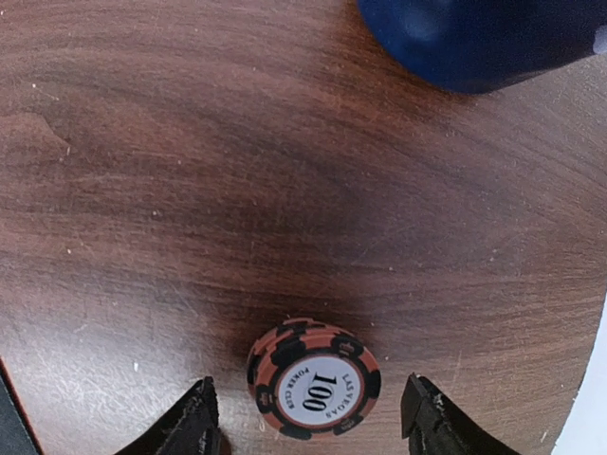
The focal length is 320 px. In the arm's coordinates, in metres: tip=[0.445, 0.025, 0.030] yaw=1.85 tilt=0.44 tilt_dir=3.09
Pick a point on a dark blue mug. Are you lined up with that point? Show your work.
Dark blue mug: pixel (469, 46)
Spot straight below the gripper: (313, 397)
Offset right in the image ≈ 0.045 m
Offset up in the image ≈ 0.105 m
Image right, in the arm's axes = (cos(yaw), sin(yaw)) = (cos(1.85), sin(1.85)) = (-0.276, 0.961)
Image up, in the arm's axes = (-sin(yaw), cos(yaw)) = (-0.961, -0.276)
Move = offset right × image right + offset up × image up = 0.045 × (-0.276, 0.961) + 0.105 × (-0.961, -0.276) = (-0.113, 0.014) m
New position = tip + move = (0.445, 0.025) + (-0.113, 0.014) = (0.332, 0.039) m
Distance to move = √((-0.113)² + 0.014²) = 0.114 m
Lined up (within 0.02 m)? 0.114 ≥ 0.02, so no
